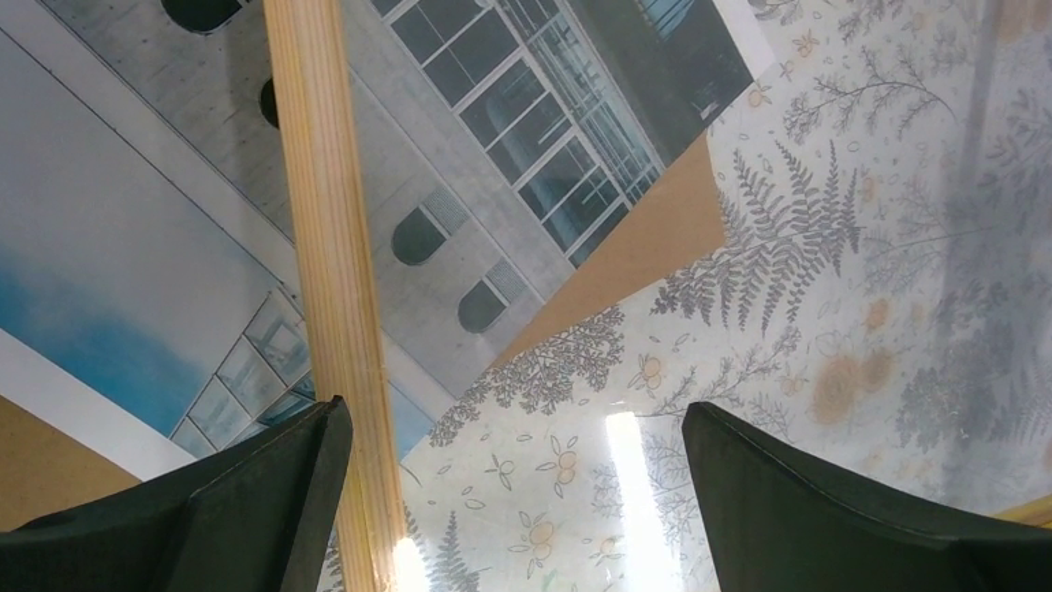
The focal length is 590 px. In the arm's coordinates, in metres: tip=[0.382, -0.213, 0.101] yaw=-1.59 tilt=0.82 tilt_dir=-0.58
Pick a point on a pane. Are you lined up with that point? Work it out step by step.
Pane: at (511, 95)
Where the gripper would land if it went straight down: (410, 344)
Error right in the image ~ 0.042 m
Error up in the image ~ 0.091 m
Image right, in the arm's axes = (cos(yaw), sin(yaw)) = (cos(-1.59), sin(-1.59)) = (-0.019, -1.000)
Image up, in the arm's axes = (-sin(yaw), cos(yaw)) = (1.000, -0.019)
Move = error right * image right + error up * image up = 0.042 * (-0.019, -1.000) + 0.091 * (1.000, -0.019) = (0.090, -0.044) m
New position = tip + move = (0.382, -0.213) + (0.090, -0.044) = (0.472, -0.257) m
Distance to move = sqrt(0.090**2 + (-0.044)**2) = 0.100 m
Lined up (within 0.02 m)? 0.100 >= 0.02, so no
